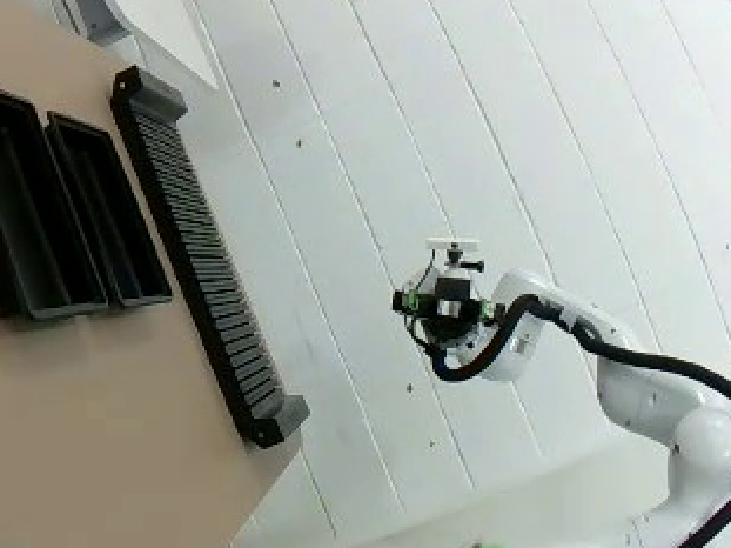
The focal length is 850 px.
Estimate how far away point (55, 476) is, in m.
0.561
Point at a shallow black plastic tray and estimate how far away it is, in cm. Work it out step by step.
Pixel: (85, 154)
Edge pixels: (72, 118), (145, 304)
Size in the image = sqrt((145 - 72)^2 + (304 - 118)^2) = 200 px
Real size ≈ 19.0 cm
Depth = focal length * real size / size in the image = 850 * 19.0 / 200 = 80.8 cm
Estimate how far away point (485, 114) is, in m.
2.060
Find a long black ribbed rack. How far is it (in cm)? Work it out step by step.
Pixel: (149, 107)
Edge pixels: (130, 68), (281, 441)
Size in the image = sqrt((281 - 130)^2 + (441 - 68)^2) = 402 px
Real size ≈ 47.7 cm
Depth = focal length * real size / size in the image = 850 * 47.7 / 402 = 100.9 cm
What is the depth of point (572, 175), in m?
2.017
